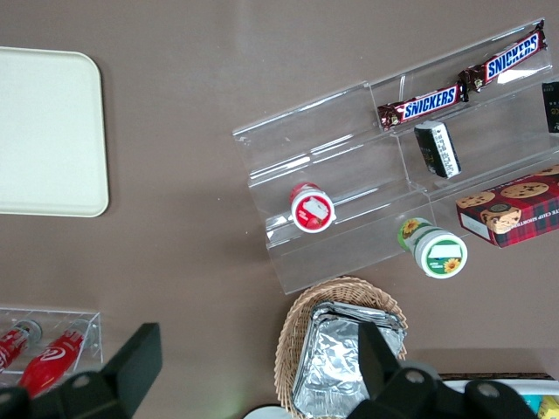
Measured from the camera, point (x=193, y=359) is 66.1 cm away.
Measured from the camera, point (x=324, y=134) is 56.3 cm away.
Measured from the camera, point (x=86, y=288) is 62.5 cm away.
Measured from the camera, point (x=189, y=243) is 60.8 cm away.
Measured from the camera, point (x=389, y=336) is 56.6 cm away.
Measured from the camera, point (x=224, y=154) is 57.1 cm away.
